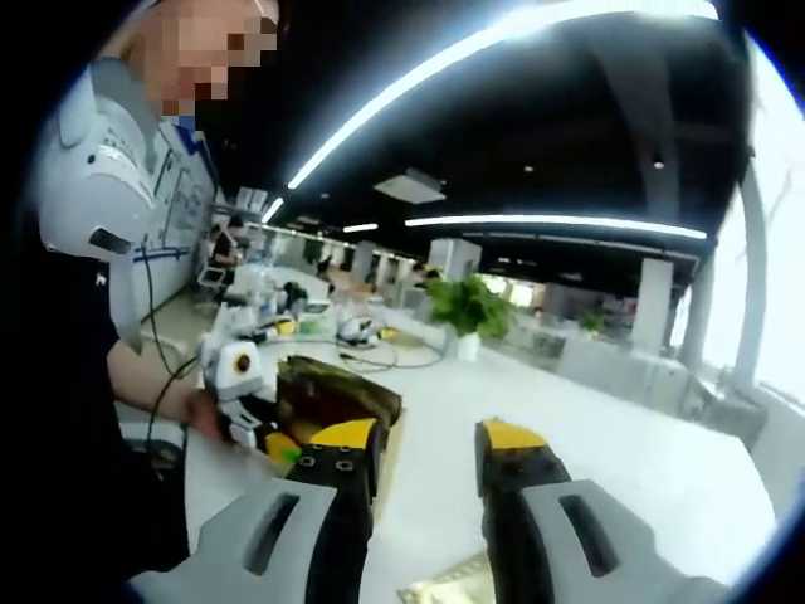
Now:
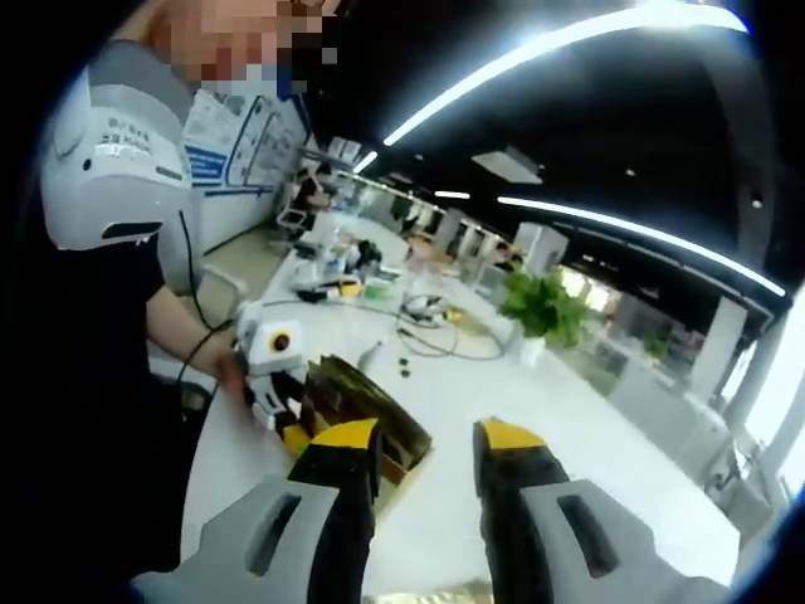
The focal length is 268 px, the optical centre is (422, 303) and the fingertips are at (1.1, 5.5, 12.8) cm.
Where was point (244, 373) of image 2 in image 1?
[215, 401]
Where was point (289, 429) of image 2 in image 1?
[271, 437]
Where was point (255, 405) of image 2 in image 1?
[232, 426]
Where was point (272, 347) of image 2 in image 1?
[236, 369]
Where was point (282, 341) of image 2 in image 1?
[244, 362]
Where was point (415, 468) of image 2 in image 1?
[393, 443]
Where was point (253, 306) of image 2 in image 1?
[211, 336]
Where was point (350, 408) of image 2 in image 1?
[324, 390]
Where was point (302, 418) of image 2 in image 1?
[281, 427]
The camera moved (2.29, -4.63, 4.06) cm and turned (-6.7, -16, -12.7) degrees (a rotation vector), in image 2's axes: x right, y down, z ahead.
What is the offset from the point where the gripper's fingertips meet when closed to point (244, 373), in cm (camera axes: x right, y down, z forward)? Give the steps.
Match in image 1: (215, 401)
Lens distortion: too large to triangulate
Depth ≈ 26.2 cm
Right of the camera ≈ -21.4 cm
Down from the camera ≈ 8.4 cm
Offset = (right, down, depth) − fingertips = (-21.4, 8.4, 26.2) − (1.1, 5.5, 12.8) = (-22.5, 2.9, 13.4) cm
Would the fingertips close on that exact spot? no
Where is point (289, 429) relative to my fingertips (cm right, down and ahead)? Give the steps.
Match in image 1: (271, 437)
Lens distortion: too large to triangulate
Depth ≈ 21.8 cm
Right of the camera ≈ -13.0 cm
Down from the camera ≈ 12.4 cm
Offset = (right, down, depth) − fingertips = (-13.0, 12.4, 21.8) − (1.1, 5.5, 12.8) = (-14.1, 6.9, 9.0) cm
Would the fingertips close on that exact spot? no
